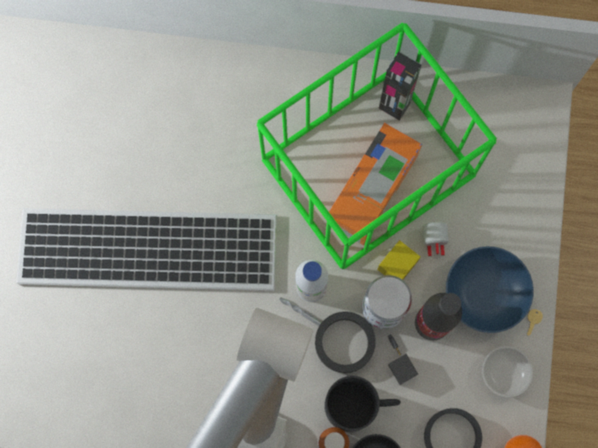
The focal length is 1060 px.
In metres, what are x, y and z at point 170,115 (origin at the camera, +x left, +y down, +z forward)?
(0.224, -0.190, 1.863)

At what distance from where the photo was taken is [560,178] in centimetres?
183.5

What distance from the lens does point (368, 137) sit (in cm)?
185.3

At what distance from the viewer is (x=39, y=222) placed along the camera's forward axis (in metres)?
1.808

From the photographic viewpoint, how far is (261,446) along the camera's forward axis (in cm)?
159.9

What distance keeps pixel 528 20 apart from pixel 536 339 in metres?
0.524

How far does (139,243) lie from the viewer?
1797mm

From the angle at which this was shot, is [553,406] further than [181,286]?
Yes

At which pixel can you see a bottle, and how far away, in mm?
(439,316), 1608 mm

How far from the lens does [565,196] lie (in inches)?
107.68

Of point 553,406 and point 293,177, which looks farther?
point 553,406

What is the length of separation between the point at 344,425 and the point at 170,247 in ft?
1.360

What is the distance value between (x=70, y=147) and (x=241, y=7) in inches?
15.37

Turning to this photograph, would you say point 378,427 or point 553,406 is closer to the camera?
point 378,427

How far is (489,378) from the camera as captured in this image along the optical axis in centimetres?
175.4

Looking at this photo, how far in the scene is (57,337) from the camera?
5.843 ft

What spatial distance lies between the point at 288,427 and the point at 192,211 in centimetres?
40.0

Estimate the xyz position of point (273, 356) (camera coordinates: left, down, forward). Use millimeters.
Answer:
(32, 168, 1348)
